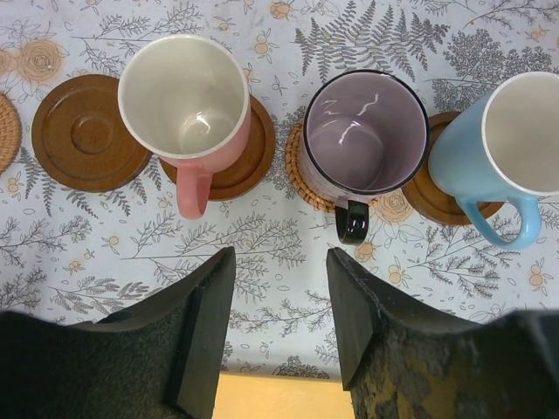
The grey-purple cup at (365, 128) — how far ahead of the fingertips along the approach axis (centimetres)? 18 centimetres
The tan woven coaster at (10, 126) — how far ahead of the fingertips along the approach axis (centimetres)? 18 centimetres
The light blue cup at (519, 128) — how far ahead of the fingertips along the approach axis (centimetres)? 14 centimetres
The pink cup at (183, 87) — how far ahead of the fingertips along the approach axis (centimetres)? 16 centimetres
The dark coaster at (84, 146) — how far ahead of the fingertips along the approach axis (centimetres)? 17 centimetres
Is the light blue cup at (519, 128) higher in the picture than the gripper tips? yes
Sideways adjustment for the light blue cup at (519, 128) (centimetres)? right 19 centimetres
